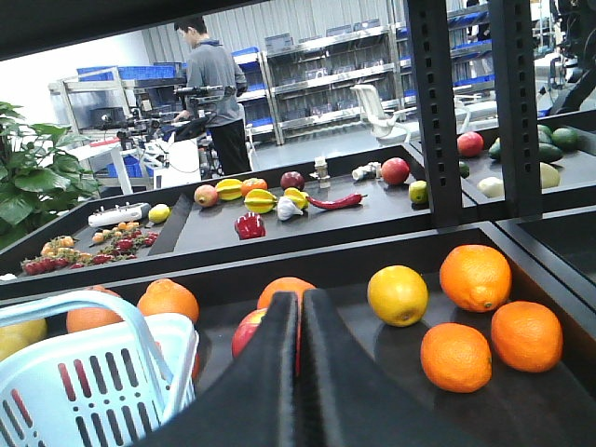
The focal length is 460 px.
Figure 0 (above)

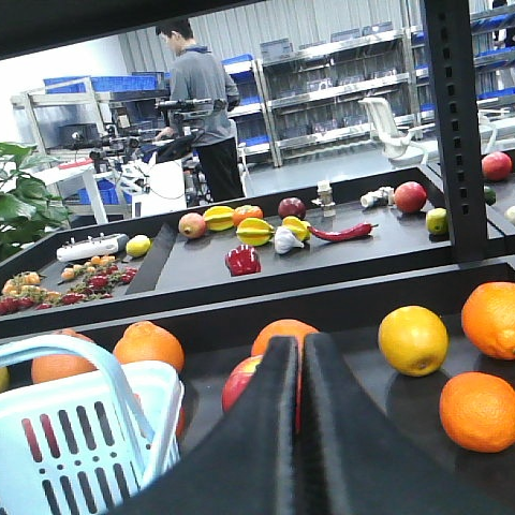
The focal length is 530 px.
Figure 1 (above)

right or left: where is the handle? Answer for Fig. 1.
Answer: left
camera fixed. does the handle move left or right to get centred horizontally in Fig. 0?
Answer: right
